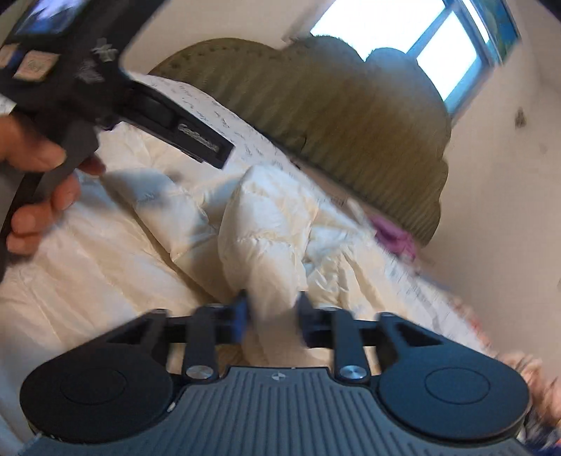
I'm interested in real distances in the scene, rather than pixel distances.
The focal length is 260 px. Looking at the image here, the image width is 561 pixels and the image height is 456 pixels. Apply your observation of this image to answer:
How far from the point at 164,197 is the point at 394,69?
1242mm

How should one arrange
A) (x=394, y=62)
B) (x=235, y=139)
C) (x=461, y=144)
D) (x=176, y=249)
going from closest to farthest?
(x=176, y=249)
(x=235, y=139)
(x=394, y=62)
(x=461, y=144)

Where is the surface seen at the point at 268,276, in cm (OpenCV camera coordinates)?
(-0.4, 2.1, 12.9)

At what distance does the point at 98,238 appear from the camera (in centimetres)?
15.7

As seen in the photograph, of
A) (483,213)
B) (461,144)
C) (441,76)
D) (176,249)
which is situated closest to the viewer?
(176,249)

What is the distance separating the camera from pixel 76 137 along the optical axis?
9.2 cm

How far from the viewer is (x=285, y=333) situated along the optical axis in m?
0.122

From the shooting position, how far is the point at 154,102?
0.105 metres

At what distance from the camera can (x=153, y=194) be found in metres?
0.206

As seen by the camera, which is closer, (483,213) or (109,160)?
(109,160)

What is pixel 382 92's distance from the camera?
1.028 m

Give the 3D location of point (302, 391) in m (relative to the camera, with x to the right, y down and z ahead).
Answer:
(0.006, 0.035, 0.051)

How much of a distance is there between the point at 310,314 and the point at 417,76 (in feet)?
4.609

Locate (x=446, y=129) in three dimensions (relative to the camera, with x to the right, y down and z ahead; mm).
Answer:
(1029, -639, 1256)

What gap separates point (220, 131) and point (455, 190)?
185.5cm

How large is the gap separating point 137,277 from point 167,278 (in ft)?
0.083

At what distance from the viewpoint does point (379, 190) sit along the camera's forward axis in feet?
4.683

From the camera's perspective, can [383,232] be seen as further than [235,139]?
Yes

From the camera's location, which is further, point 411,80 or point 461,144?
point 461,144

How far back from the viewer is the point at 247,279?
0.436 feet

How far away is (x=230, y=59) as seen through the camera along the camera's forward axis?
809 millimetres

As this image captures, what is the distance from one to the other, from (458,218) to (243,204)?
223.0cm

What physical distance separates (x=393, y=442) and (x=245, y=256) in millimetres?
113
